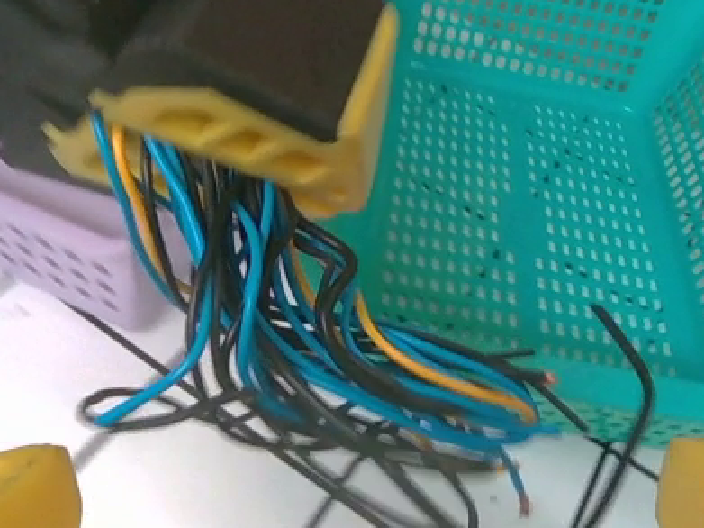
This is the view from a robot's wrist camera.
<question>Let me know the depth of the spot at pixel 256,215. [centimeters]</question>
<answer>13.0cm</answer>
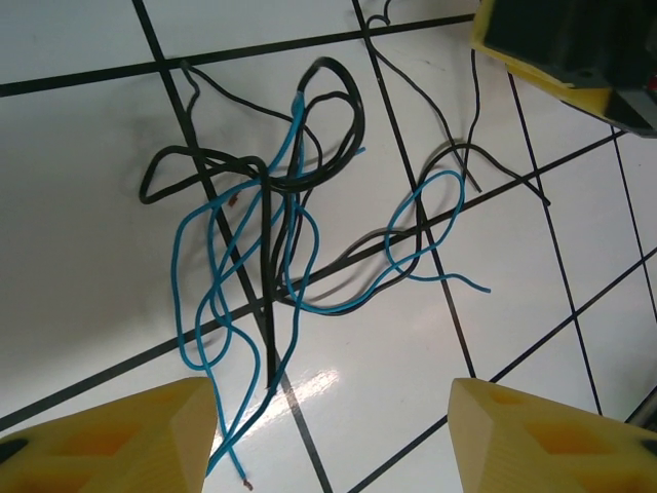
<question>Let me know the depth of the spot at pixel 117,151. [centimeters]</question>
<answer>14.6cm</answer>
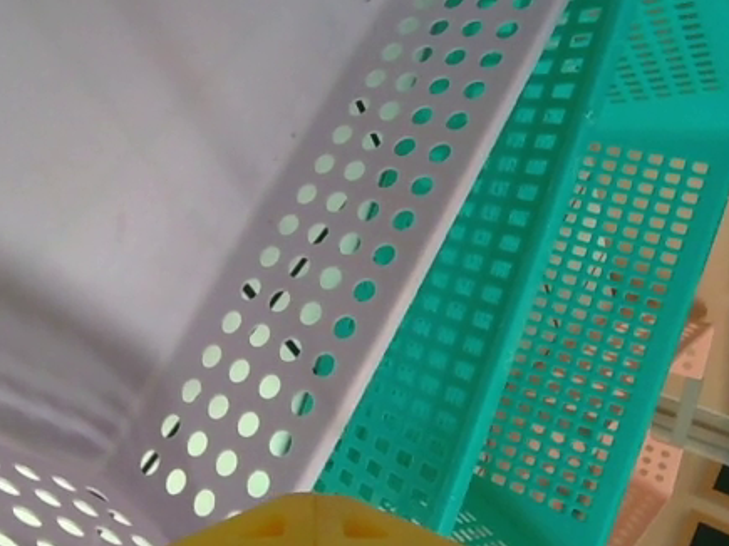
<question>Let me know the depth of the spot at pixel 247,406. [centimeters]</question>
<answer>22.7cm</answer>
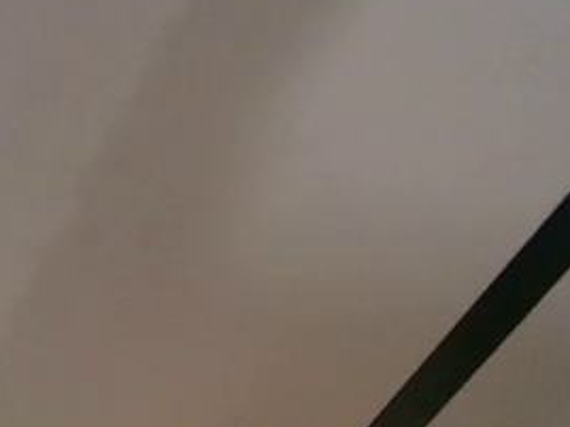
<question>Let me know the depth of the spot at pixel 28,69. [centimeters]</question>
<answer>7.5cm</answer>
